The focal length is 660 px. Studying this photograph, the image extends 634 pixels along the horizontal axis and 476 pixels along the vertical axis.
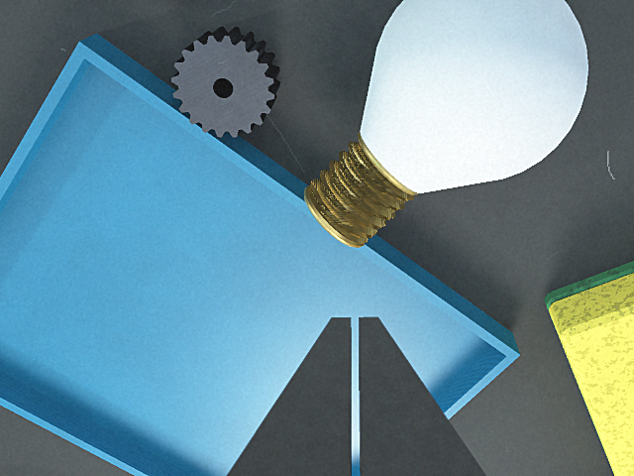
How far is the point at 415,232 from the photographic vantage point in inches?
9.29

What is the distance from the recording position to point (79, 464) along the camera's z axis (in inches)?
11.71

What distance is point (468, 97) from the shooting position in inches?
6.13

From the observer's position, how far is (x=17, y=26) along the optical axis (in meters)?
0.213

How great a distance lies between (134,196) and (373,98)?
0.326 feet

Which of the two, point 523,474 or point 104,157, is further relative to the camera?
point 523,474

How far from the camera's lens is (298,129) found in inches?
8.73

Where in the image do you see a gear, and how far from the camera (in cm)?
[217,94], 20.2 cm

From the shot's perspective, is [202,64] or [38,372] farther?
[38,372]

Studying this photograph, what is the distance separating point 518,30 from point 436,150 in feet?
0.114

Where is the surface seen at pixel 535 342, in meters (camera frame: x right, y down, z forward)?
(0.086, 0.041, 0.254)

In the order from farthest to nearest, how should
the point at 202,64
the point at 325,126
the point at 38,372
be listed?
the point at 38,372 > the point at 325,126 > the point at 202,64

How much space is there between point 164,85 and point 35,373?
0.439 feet

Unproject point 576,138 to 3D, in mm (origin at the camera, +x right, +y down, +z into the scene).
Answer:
(87, -33, 216)

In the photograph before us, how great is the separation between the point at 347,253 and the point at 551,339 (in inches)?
3.50

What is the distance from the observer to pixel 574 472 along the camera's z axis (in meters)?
0.283

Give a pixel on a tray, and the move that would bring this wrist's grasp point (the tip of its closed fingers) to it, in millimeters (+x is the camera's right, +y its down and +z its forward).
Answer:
[172,284], offset (-59, 0, 148)

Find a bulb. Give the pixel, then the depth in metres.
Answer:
[454,106], 0.158 metres

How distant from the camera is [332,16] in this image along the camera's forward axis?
205 mm

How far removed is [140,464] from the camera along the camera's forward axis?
28.0 cm
